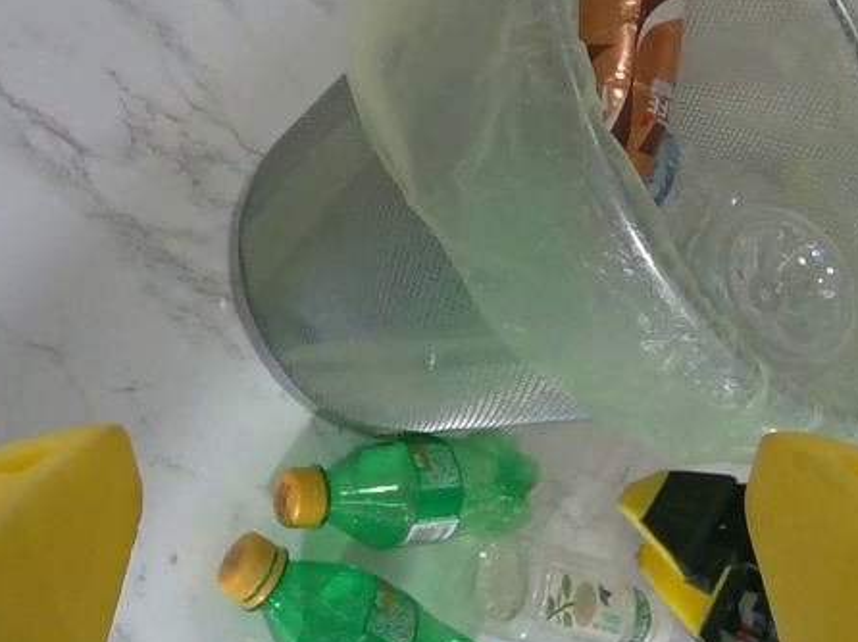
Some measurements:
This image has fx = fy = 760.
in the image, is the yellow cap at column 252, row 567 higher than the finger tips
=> no
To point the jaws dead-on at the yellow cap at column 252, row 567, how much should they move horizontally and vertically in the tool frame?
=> left: 9.0 cm, down: 23.7 cm
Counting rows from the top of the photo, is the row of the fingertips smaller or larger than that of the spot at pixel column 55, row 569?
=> smaller
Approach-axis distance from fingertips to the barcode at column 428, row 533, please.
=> 20.5 cm
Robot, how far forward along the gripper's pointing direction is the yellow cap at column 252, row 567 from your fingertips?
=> 15.8 cm
